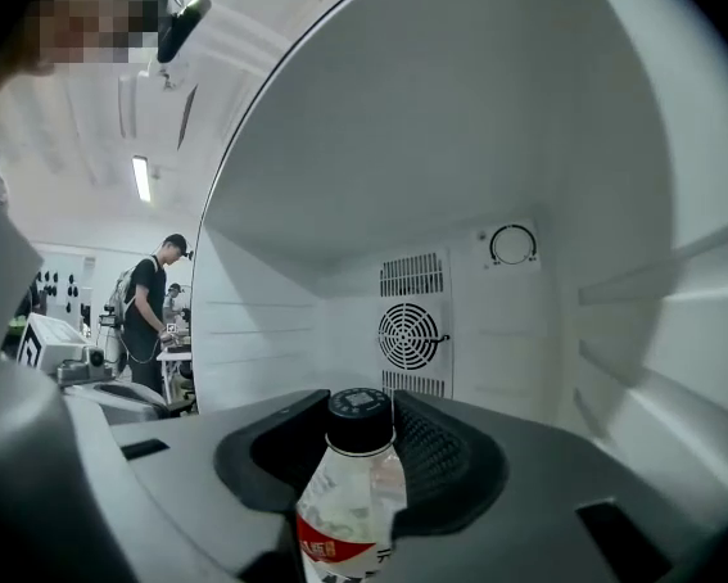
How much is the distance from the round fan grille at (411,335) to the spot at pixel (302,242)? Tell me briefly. They're about 196 millimetres apart.
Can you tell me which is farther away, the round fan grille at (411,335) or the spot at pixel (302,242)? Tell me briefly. The spot at pixel (302,242) is the more distant one.
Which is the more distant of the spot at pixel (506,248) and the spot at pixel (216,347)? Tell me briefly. The spot at pixel (216,347) is deeper.
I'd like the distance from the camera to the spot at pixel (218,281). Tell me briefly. About 228 millimetres.
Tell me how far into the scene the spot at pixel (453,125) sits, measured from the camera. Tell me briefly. I'd say 87 millimetres.
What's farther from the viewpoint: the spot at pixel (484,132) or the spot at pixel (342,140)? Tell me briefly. It's the spot at pixel (342,140).
